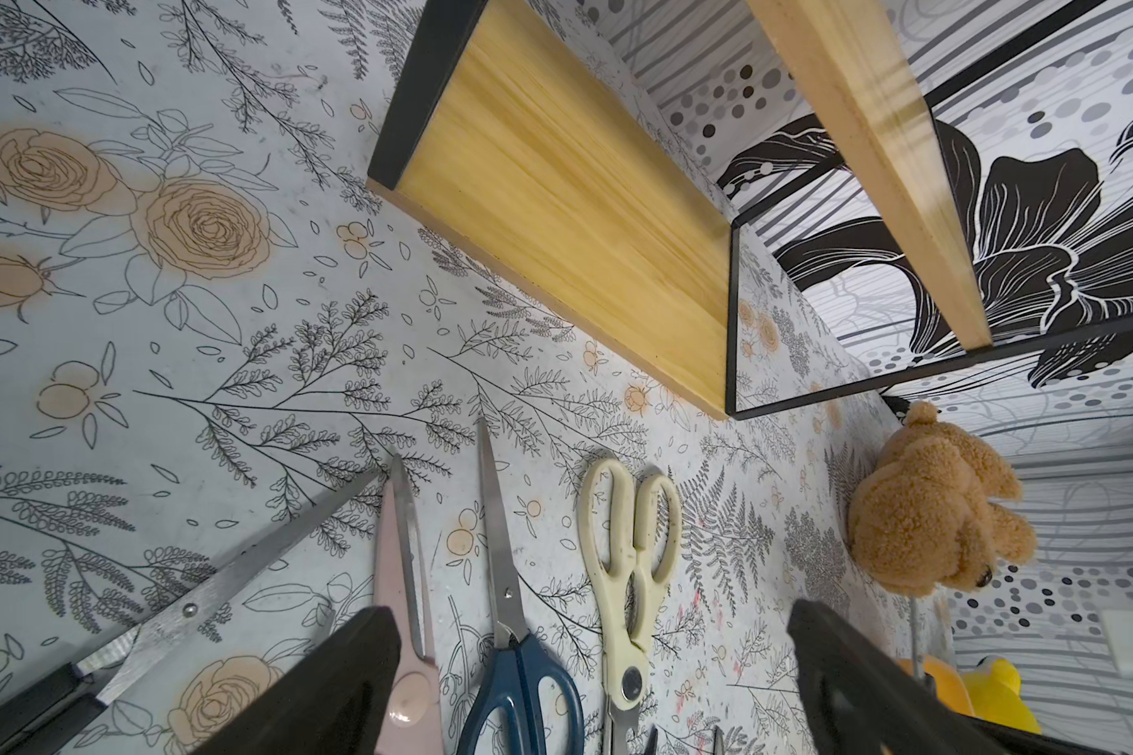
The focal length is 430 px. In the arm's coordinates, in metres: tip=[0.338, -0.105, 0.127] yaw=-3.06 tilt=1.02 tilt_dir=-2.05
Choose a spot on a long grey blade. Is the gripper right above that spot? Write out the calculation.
Long grey blade: pixel (181, 618)
Where the gripper would land: (409, 585)
Error right in the picture ≈ -0.069 m
Error up in the picture ≈ -0.005 m
Picture right, in the arm's axes = (cos(yaw), sin(yaw)) = (cos(-3.06), sin(-3.06)) = (-0.997, -0.082)
Picture up, in the arm's axes = (-sin(yaw), cos(yaw)) = (0.082, -0.997)
Move = error right × picture right + error up × picture up = -0.069 × (-0.997, -0.082) + (-0.005) × (0.082, -0.997) = (0.068, 0.011) m
Goal = tip + move = (0.338, -0.105) + (0.068, 0.011) = (0.406, -0.094) m
Distance to move = √(0.068² + 0.011²) = 0.069 m
Lined up (within 0.02 m)? 0.069 ≥ 0.02, so no
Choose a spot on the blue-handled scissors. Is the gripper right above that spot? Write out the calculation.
Blue-handled scissors: pixel (521, 665)
Where the gripper would land: (409, 585)
Error right in the picture ≈ 0.053 m
Error up in the picture ≈ -0.034 m
Picture right, in the arm's axes = (cos(yaw), sin(yaw)) = (cos(-3.06), sin(-3.06)) = (-0.997, -0.082)
Picture up, in the arm's axes = (-sin(yaw), cos(yaw)) = (0.082, -0.997)
Move = error right × picture right + error up × picture up = 0.053 × (-0.997, -0.082) + (-0.034) × (0.082, -0.997) = (-0.056, 0.030) m
Goal = tip + move = (0.338, -0.105) + (-0.056, 0.030) = (0.282, -0.075) m
Distance to move = √((-0.056)² + 0.030²) = 0.064 m
Lined up (within 0.02 m)? 0.064 ≥ 0.02, so no
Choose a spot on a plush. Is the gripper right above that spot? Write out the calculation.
Plush: pixel (928, 531)
Where the gripper would land: (409, 585)
Error right in the picture ≈ 0.441 m
Error up in the picture ≈ 0.020 m
Picture right, in the arm's axes = (cos(yaw), sin(yaw)) = (cos(-3.06), sin(-3.06)) = (-0.997, -0.082)
Picture up, in the arm's axes = (-sin(yaw), cos(yaw)) = (0.082, -0.997)
Move = error right × picture right + error up × picture up = 0.441 × (-0.997, -0.082) + 0.020 × (0.082, -0.997) = (-0.438, -0.056) m
Goal = tip + move = (0.338, -0.105) + (-0.438, -0.056) = (-0.100, -0.161) m
Distance to move = √((-0.438)² + (-0.056)²) = 0.442 m
Lined up (within 0.02 m)? 0.442 ≥ 0.02, so no
